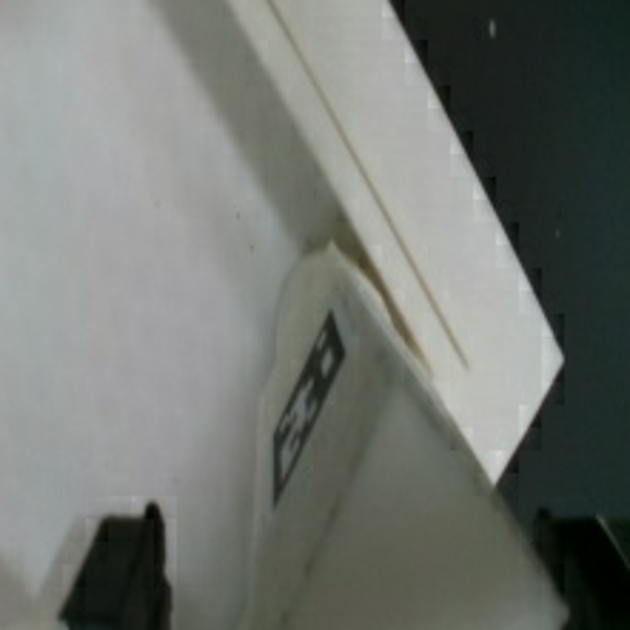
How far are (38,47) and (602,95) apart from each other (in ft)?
0.564

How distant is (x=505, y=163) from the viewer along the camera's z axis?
146 mm

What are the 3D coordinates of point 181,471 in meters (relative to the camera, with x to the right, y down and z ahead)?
(-0.043, 0.028, 0.145)

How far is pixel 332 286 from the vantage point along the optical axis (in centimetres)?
10.2

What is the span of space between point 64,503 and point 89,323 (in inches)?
1.35

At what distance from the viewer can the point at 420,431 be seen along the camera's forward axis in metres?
0.056

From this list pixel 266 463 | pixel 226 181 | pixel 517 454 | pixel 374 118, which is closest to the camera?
pixel 266 463

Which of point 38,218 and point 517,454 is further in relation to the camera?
point 517,454

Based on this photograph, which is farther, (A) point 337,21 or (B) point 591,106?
(B) point 591,106

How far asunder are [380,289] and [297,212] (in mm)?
32

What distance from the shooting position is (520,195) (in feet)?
0.483

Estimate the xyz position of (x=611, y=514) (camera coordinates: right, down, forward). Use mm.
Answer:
(108, 41, 165)

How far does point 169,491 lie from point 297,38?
0.294 feet

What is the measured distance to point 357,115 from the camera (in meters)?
0.112

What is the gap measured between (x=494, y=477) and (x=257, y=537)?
78 mm

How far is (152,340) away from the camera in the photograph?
0.457 ft

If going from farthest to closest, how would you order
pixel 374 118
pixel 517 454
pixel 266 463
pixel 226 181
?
pixel 517 454 → pixel 226 181 → pixel 374 118 → pixel 266 463

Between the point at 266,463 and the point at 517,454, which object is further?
the point at 517,454

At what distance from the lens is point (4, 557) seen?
0.144 meters

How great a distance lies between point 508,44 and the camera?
141 mm

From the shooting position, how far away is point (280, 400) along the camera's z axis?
0.101 metres

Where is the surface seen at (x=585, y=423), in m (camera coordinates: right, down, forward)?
(0.096, 0.022, 0.159)
